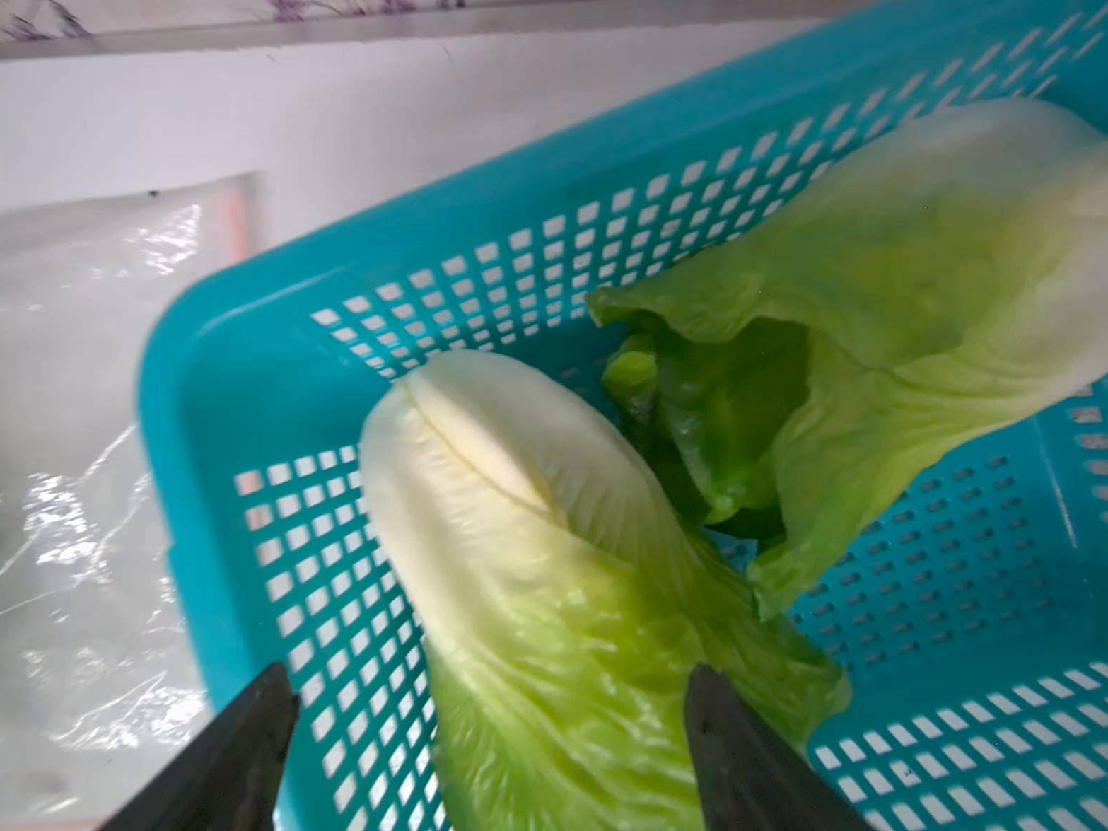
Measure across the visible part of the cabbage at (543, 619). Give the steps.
Physical size ≈ 10.8 cm
Opposite edges: (437, 719), (669, 503)
Apparent size = √((669 - 437)² + (719 - 503)²) = 317 px
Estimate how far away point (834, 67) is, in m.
0.118
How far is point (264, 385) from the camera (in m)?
0.159
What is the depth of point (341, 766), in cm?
14.8
